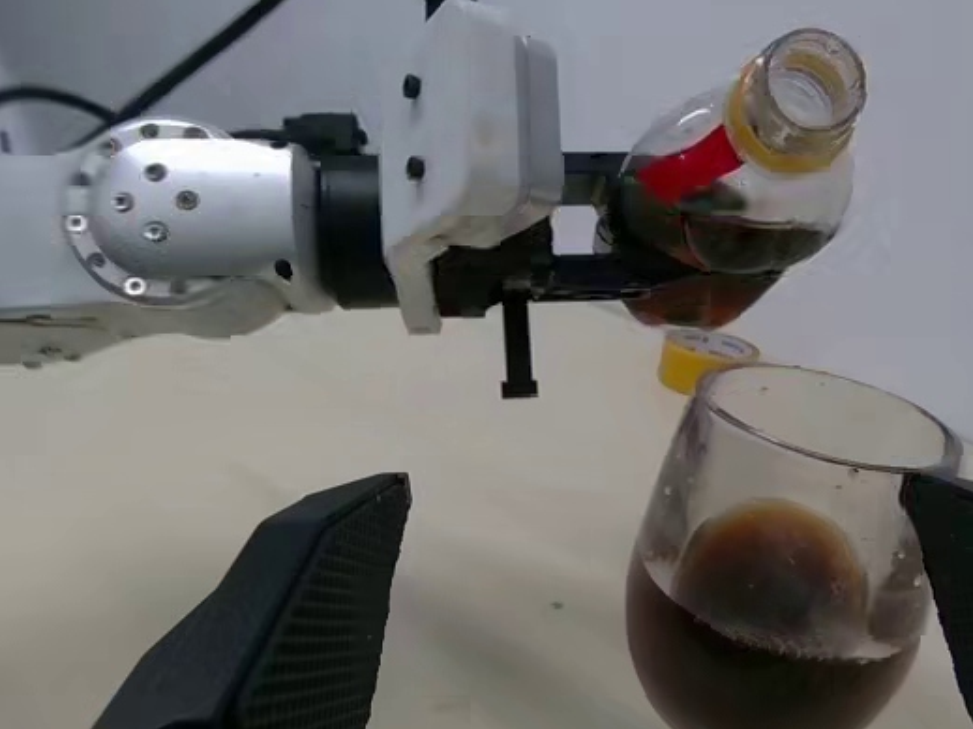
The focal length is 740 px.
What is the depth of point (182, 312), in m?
0.207
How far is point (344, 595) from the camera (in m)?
0.077
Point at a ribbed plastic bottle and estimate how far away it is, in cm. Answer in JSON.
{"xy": [739, 173], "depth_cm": 17.7}
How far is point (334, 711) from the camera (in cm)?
7.4
